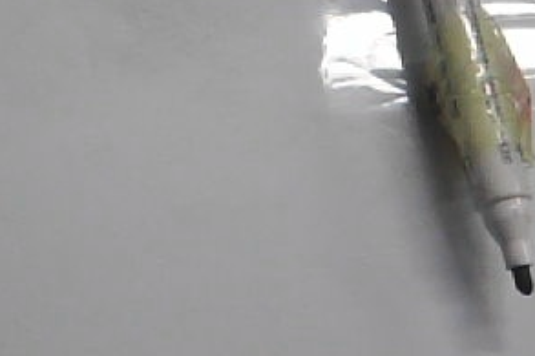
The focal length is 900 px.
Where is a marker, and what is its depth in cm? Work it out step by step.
Location: (477, 86)
Endpoints: (434, 101), (518, 66)
Span in pixels = √((518 - 434)² + (101 - 66)²) = 91 px
Actual span ≈ 2.7 cm
Depth = focal length · actual span / span in pixels = 900 · 2.7 / 91 = 26.7 cm
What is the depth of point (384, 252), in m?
0.260
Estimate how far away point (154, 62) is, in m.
0.277
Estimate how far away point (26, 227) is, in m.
0.259
